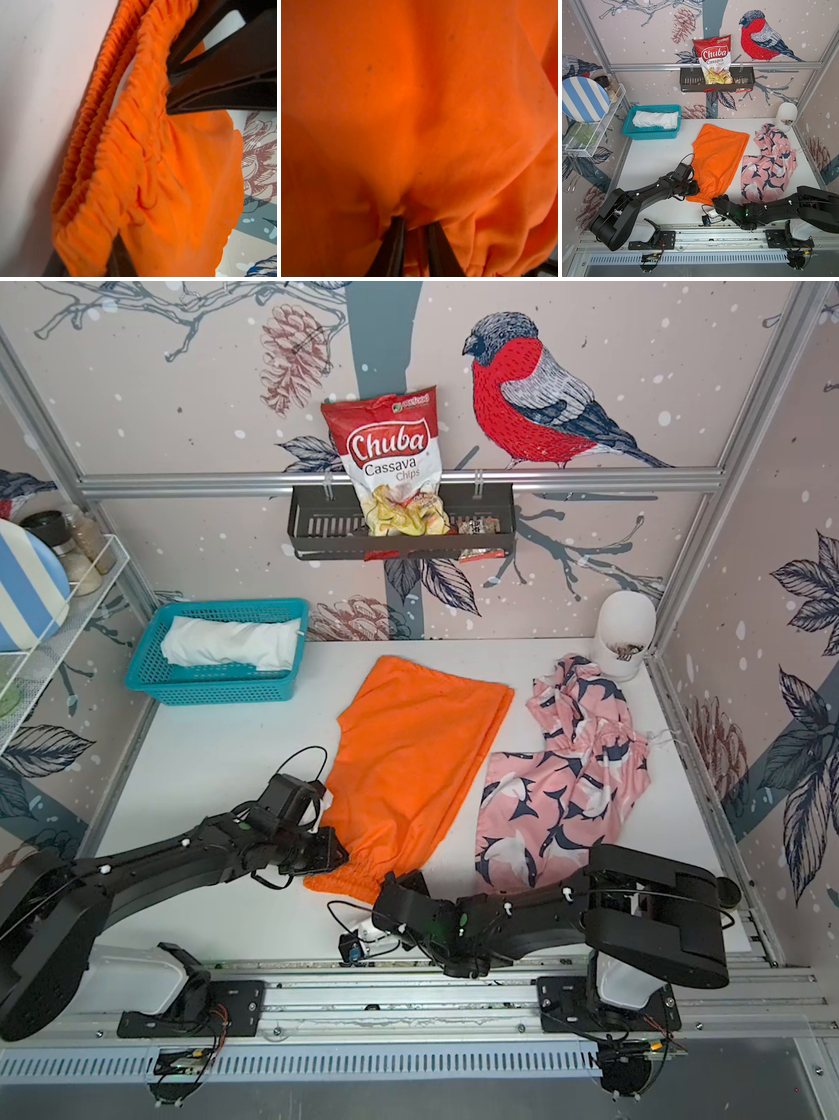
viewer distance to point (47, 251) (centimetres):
11.5
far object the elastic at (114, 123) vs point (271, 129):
point (271, 129)
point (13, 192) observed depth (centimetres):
8.7
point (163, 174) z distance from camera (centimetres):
14.2
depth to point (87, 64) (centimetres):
10.5
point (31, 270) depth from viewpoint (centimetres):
10.8
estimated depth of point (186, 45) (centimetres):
12.5
